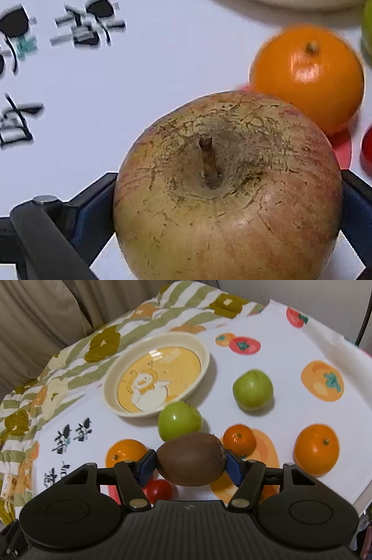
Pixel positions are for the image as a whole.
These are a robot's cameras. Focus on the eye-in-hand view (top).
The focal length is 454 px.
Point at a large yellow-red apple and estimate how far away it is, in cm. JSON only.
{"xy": [229, 203], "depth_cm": 10.9}
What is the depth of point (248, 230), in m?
0.105
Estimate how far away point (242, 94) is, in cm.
13.6
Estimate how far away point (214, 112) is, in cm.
13.1
